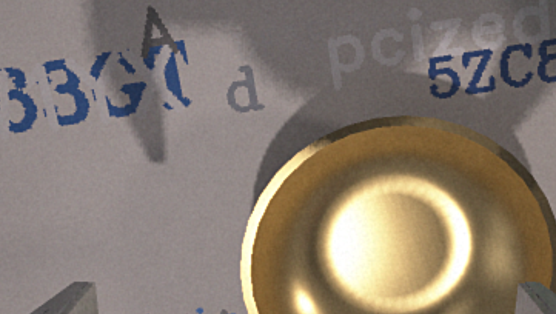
Query: What is the distance between the camera and the bowl located at column 398, row 263 (cm)? Just the number.
Result: 16.9
Query: How far off is pixel column 404, row 167 from whoever took this picture (cm)? Just the number.
Result: 15.9
Query: Are the camera and pixel column 42, row 174 separated by more than 30 centimetres? Answer yes or no.
Result: no
Query: Could you estimate how far pixel column 167, row 97 is from the camera (cm)? Just the number.
Result: 16.7
